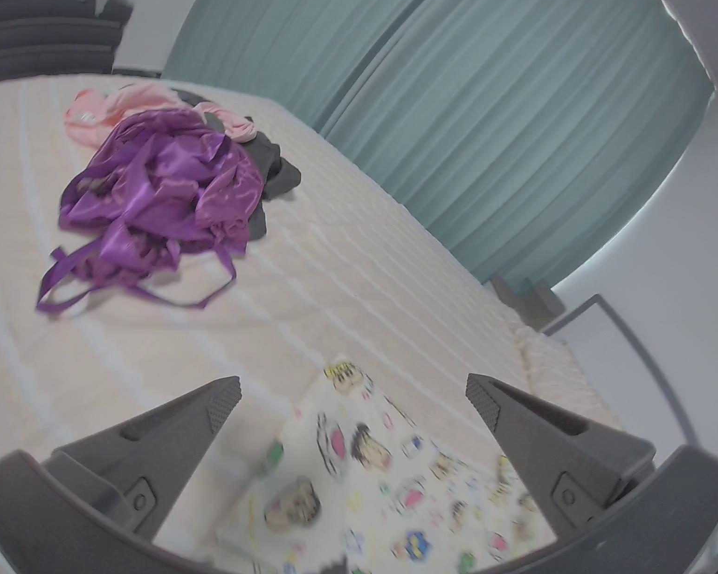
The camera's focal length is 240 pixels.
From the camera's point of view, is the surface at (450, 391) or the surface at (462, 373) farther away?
the surface at (462, 373)
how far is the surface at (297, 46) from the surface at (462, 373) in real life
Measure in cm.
about 173.5 centimeters
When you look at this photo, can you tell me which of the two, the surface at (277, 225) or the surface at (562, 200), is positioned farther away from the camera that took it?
the surface at (562, 200)
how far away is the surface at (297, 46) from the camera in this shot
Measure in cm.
about 96.1 centimeters
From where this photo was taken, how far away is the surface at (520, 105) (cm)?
about 87.8 centimeters
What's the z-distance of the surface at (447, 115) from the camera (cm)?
about 101.1 centimeters
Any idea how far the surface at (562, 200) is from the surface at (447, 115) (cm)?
about 81.4 centimeters
